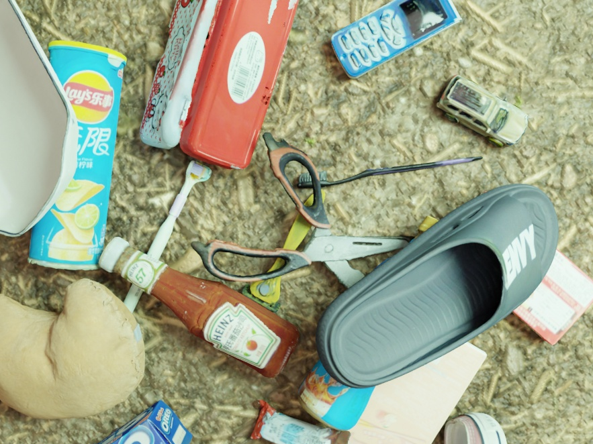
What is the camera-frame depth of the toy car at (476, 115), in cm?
60.5
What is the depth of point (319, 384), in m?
0.560
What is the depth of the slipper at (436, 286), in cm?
53.3
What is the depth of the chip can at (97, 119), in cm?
60.0
